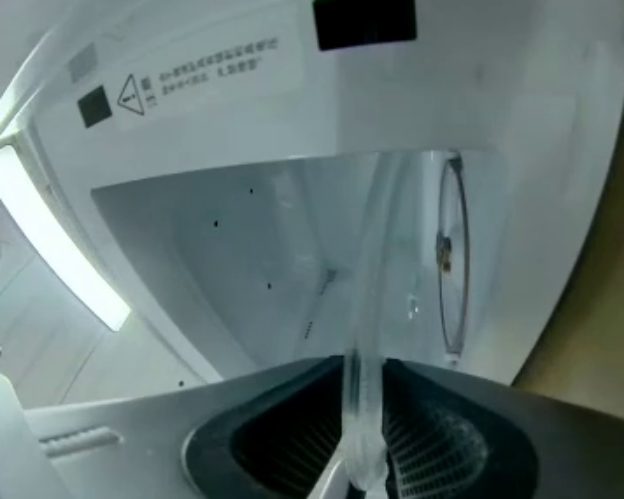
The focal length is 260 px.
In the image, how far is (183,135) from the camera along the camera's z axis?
81 mm

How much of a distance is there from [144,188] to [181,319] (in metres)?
0.103

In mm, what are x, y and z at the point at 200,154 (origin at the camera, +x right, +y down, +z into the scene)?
(-42, -34, 94)

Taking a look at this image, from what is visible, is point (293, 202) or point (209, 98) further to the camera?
point (293, 202)

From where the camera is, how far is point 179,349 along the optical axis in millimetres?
228

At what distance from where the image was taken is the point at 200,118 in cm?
7.5

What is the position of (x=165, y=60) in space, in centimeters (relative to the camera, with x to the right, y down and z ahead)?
(-5.4, -6.4, 7.7)

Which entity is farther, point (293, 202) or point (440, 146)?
point (293, 202)

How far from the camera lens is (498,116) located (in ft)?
0.195

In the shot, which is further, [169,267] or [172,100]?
[169,267]

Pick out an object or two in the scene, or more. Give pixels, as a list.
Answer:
- plate (360,314)

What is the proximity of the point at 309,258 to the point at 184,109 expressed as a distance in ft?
1.144

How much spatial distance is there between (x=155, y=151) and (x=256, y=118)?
0.064 m

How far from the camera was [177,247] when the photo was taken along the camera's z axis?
0.657 feet

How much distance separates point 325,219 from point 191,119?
1.078 feet

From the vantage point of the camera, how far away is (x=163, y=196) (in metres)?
0.182

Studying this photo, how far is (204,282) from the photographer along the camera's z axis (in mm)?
229

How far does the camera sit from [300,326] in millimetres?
385
